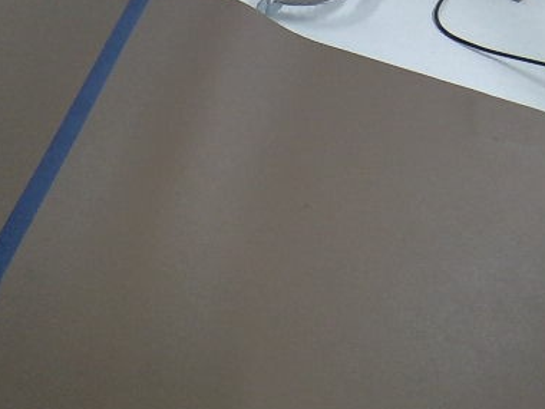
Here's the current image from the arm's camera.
depth of point (320, 139) = 0.353 m
estimated 3D distance, point (225, 184) to point (485, 86) = 0.330 m
point (485, 86) depth from viewpoint = 0.571 m
point (225, 184) distance from lens = 0.324 m
nearer the camera, point (195, 10) or point (36, 373) = Point (36, 373)
point (340, 398) depth estimate = 0.271 m
viewer distance to point (256, 391) = 0.266 m
